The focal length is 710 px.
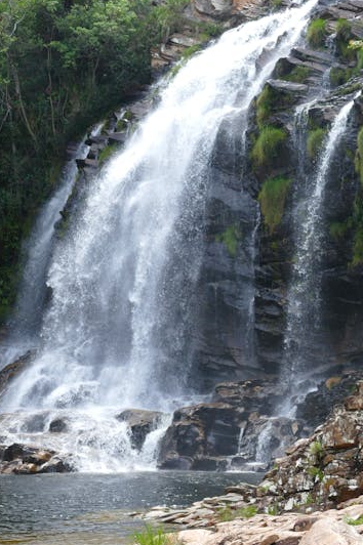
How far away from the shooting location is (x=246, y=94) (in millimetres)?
27972

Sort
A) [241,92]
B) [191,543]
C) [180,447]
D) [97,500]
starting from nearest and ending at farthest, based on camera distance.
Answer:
1. [191,543]
2. [97,500]
3. [180,447]
4. [241,92]

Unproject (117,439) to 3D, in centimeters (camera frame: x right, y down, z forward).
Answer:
(-184, 484, 2045)

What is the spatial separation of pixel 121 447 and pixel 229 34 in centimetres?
2172

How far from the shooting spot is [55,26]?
3333cm

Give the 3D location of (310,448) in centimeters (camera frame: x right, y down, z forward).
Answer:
(175, 239, 952)

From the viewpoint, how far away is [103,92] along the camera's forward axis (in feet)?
113

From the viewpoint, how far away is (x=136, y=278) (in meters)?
25.9

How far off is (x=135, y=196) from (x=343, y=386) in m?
11.9

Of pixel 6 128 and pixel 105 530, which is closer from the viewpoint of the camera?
pixel 105 530

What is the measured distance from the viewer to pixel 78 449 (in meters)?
19.9

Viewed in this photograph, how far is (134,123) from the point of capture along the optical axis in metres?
31.0

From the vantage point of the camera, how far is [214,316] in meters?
23.9

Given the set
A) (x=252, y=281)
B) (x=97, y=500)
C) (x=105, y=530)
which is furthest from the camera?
(x=252, y=281)

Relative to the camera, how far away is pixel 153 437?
2055 centimetres

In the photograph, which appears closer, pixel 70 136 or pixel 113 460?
pixel 113 460

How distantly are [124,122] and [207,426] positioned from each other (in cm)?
1627

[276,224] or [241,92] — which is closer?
[276,224]

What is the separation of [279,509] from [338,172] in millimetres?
14665

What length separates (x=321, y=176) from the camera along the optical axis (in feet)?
73.6

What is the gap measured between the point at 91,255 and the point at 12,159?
8.80m

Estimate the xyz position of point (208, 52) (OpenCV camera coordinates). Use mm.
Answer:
(1278, -10324, 33085)

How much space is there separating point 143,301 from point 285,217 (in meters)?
6.14
